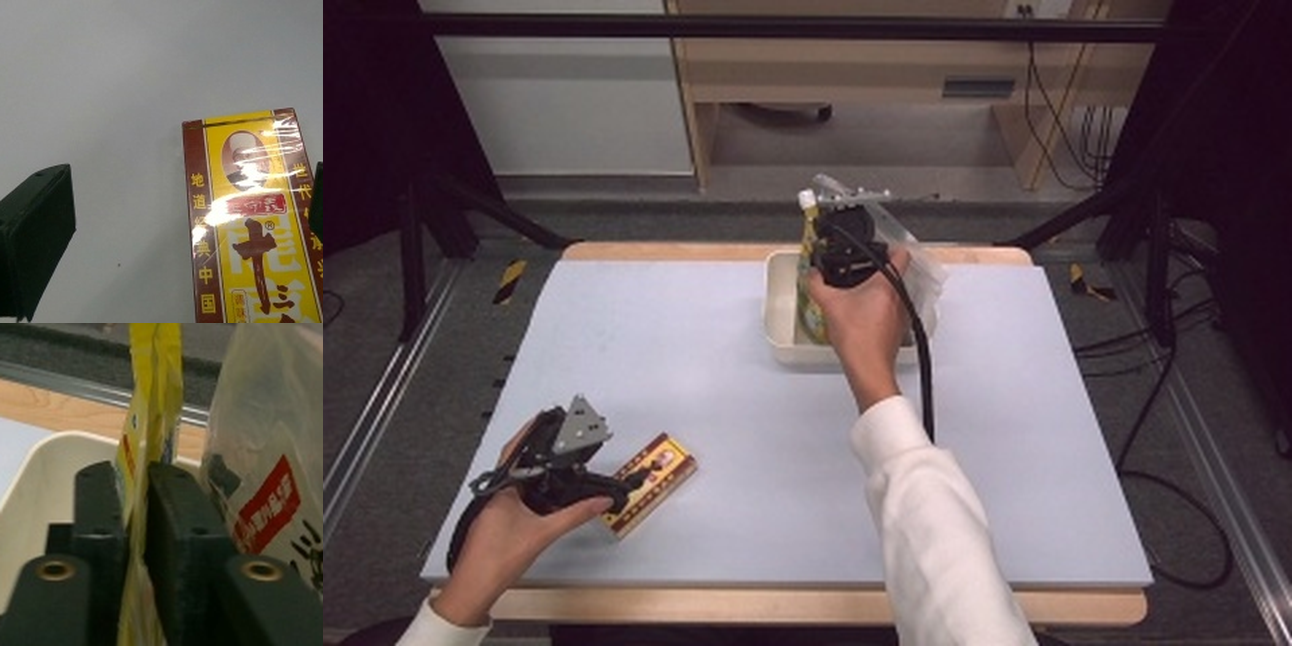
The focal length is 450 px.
### Okay, the spot at pixel (23,550) versus the spot at pixel (28,400): which one's closer to the camera?
That's the spot at pixel (23,550).

### Which one's further back, the spot at pixel (305,476) or the cream tray at (11,533)?
The cream tray at (11,533) is further away.

### Range to the spot at pixel (225,385) in centimetres? Round it.
That's 13 cm.

